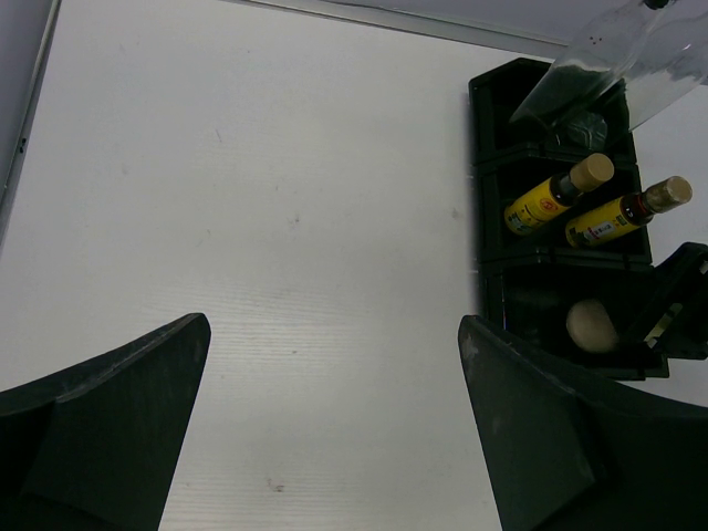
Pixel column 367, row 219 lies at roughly 50 cm from the camera.
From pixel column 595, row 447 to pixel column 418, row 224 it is 45 cm.
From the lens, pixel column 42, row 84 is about 47 cm away.
